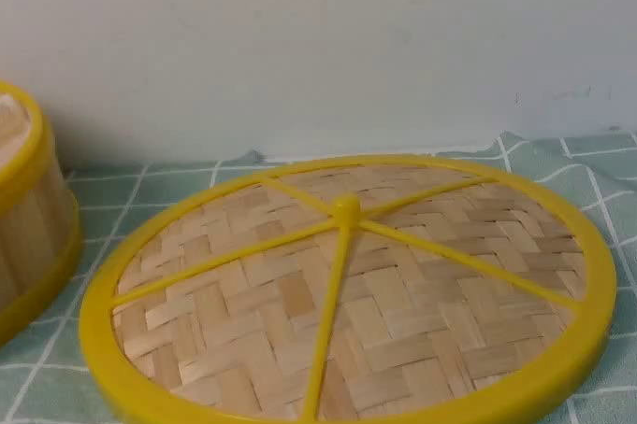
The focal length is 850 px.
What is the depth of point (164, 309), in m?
0.386
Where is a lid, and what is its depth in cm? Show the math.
Location: (347, 305)
Edges: (81, 345), (617, 291)
Apparent size = sqrt((617 - 81)^2 + (345 - 291)^2) = 539 px
Actual size ≈ 24.0 cm
Distance from the camera = focal length * actual size / apparent size = 850 * 24.0 / 539 = 37.8 cm
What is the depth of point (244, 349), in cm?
35.7
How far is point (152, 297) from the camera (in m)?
0.395
